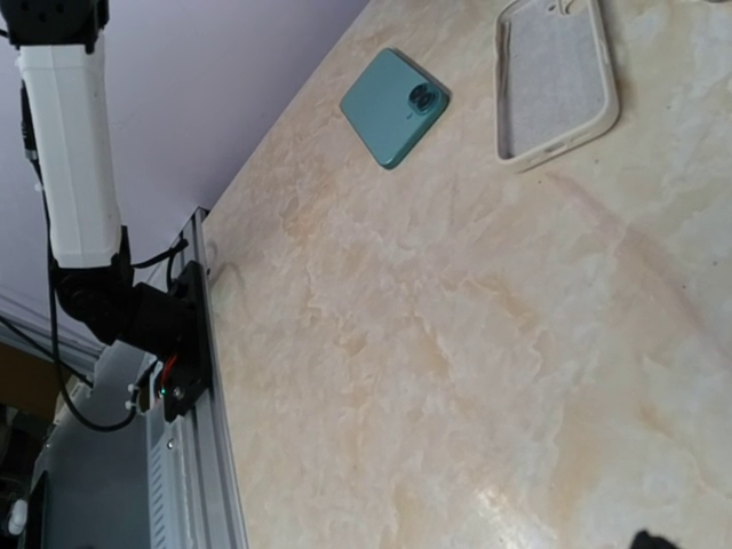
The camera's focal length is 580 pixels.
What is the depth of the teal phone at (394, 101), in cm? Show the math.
Real size ≈ 7.3 cm
Edge pixels: (362, 140), (421, 70)
Size in the image = sqrt((421 - 362)^2 + (140 - 70)^2) = 92 px
Depth = focal length * real size / size in the image = 580 * 7.3 / 92 = 46.0 cm
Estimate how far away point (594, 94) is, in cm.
29.6
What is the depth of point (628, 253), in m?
0.246
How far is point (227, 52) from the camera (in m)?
0.646
